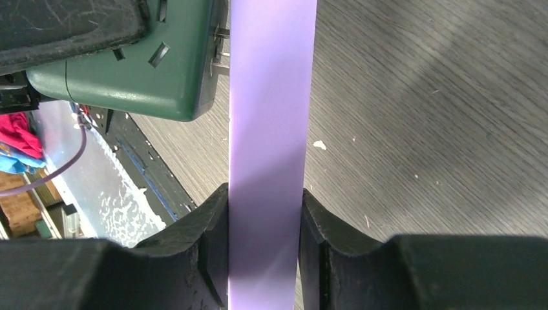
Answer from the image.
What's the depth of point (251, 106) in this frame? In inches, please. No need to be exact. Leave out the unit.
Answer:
4
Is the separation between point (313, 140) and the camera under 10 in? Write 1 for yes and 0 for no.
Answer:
1
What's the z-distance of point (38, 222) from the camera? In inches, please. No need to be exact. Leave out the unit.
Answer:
131
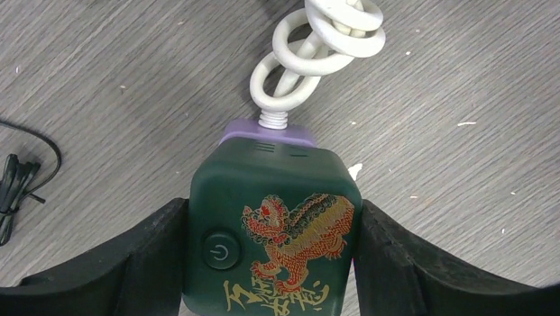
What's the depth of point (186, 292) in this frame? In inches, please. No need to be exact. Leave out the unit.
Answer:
5
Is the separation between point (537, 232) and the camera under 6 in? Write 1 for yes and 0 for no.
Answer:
0
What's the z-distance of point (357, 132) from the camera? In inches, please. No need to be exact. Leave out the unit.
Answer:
8
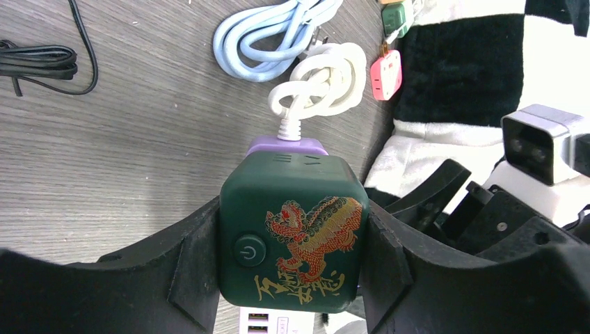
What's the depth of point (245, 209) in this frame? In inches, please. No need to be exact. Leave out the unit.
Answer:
4
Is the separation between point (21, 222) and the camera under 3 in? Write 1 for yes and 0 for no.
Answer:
0
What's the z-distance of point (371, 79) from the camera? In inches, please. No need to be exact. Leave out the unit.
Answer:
16
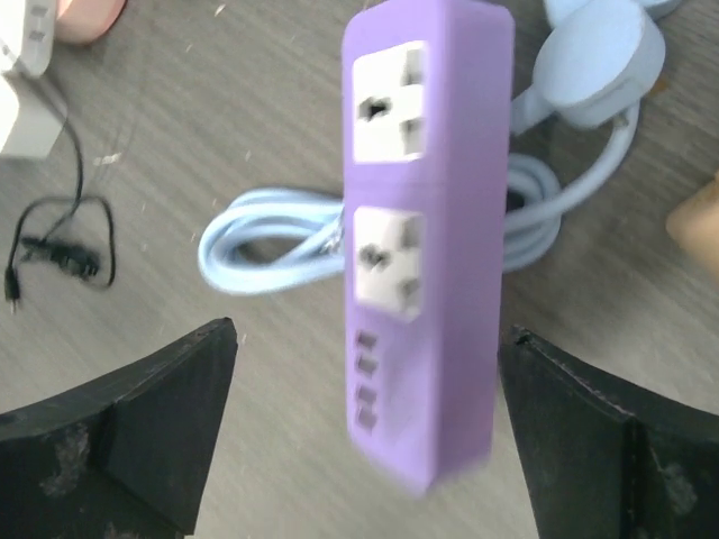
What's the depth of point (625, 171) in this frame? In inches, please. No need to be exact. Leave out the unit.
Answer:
7
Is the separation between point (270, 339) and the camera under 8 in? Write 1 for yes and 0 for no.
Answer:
0
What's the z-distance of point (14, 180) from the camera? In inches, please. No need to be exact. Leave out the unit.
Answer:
14
